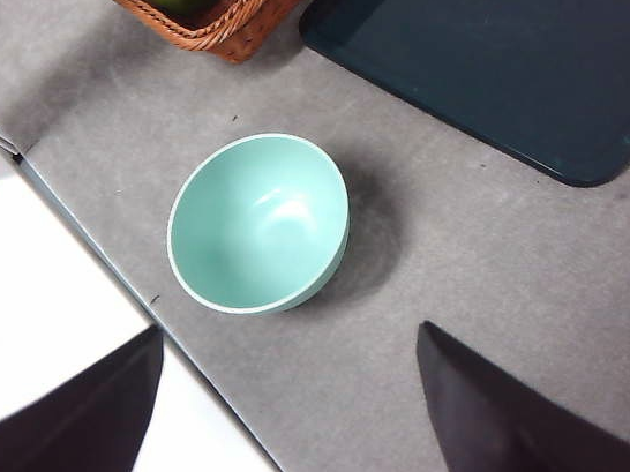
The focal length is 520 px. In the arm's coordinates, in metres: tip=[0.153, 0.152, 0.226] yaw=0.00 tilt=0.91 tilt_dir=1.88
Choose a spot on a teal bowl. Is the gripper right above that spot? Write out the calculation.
Teal bowl: pixel (259, 222)
Where the gripper would land: (418, 427)
Error right in the picture: about -0.097 m
Error up in the picture: about 0.138 m
Picture right, in the arm's axes = (cos(yaw), sin(yaw)) = (cos(0.00), sin(0.00)) = (1.000, 0.000)
Picture up, in the arm's axes = (-sin(yaw), cos(yaw)) = (0.000, 1.000)
Move = error right * picture right + error up * picture up = -0.097 * (1.000, 0.000) + 0.138 * (0.000, 1.000) = (-0.097, 0.138) m
Goal = tip + move = (0.153, 0.152) + (-0.097, 0.138) = (0.056, 0.290) m
Length of the move = sqrt((-0.097)^2 + 0.138^2) = 0.169 m
Lined up (within 0.02 m)? 0.169 >= 0.02, so no
